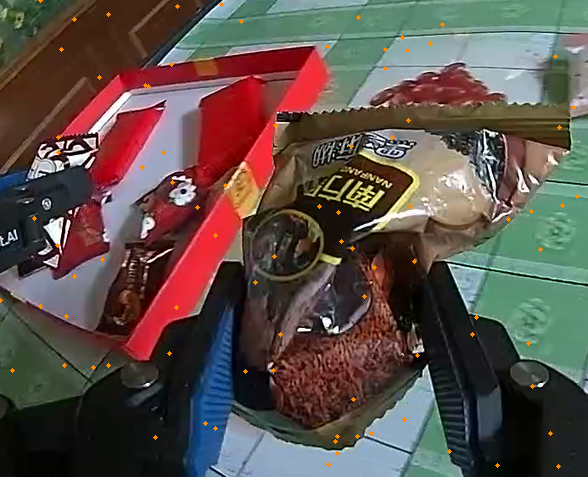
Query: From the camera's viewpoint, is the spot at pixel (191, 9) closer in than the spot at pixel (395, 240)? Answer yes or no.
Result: no
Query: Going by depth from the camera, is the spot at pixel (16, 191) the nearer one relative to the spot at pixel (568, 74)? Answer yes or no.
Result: yes
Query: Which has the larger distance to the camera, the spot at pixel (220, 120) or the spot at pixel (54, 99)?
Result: spot at pixel (54, 99)
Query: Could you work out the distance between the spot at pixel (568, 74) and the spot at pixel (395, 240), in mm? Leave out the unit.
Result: 263
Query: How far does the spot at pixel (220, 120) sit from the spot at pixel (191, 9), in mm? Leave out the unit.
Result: 1238
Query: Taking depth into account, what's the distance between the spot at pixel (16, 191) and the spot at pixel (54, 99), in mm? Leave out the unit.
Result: 1106
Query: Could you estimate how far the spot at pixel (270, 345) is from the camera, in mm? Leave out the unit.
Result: 98
